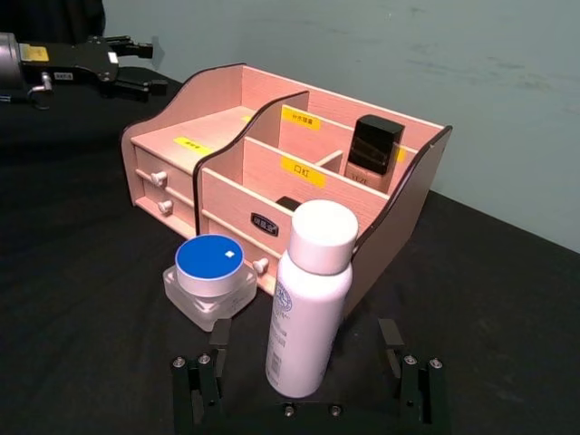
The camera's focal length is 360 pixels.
Input: If I'm looking through this camera, how far away is the white bottle in centimetres?
Output: Maybe 18.5 centimeters.
Input: Tell me the width of the white bottle in the real world. Use centimetres.
Output: I'd estimate 3.9 centimeters.
Input: For my lab report, what is the width of the round blue lid in centimetres?
Output: My estimate is 5.2 centimeters.
Input: How far away from the viewer does the round blue lid sit in centimetres?
Output: Roughly 28.4 centimeters from the viewpoint.
Input: Please give distance of the round blue lid at pixel <210, 256> from the white bottle at pixel <314, 269>. Use centimetres.
Output: It comes to 12.4 centimeters.
